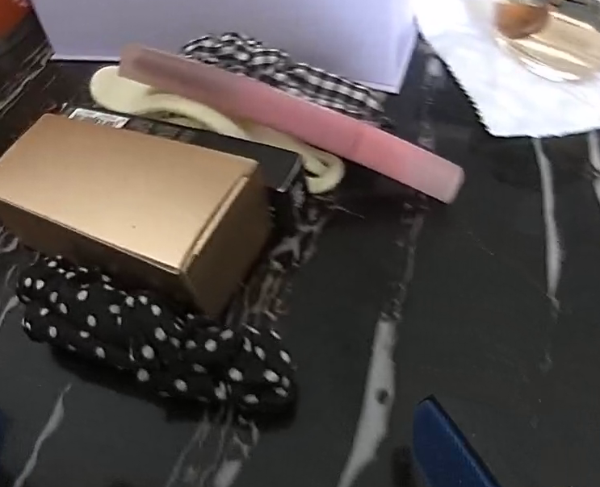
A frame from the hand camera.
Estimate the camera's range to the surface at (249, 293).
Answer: Around 0.165 m
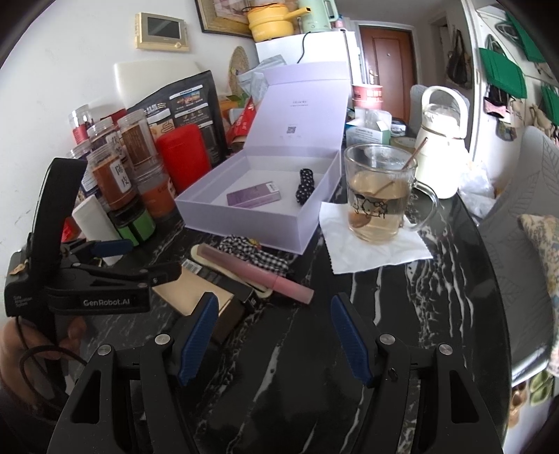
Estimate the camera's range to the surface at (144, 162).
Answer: Around 0.335 m
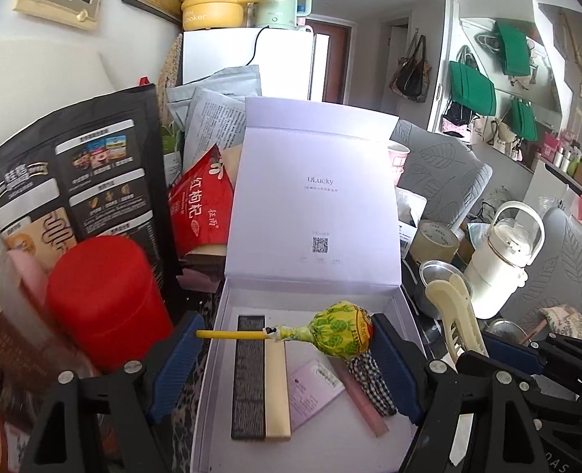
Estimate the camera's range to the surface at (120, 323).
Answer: Around 0.148 m
